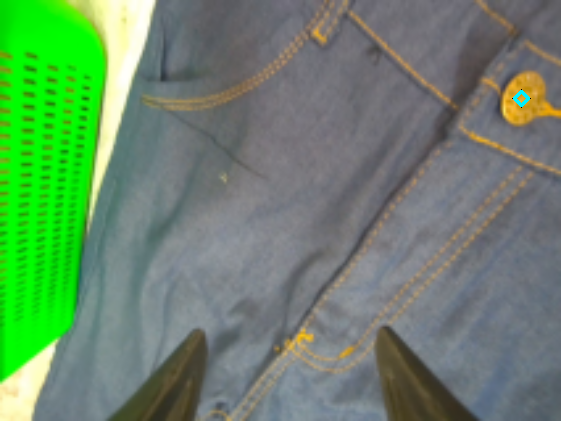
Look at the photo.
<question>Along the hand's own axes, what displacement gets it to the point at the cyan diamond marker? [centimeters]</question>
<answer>11.1 centimeters to the right / 8.0 centimeters up / 5.7 centimeters forward</answer>
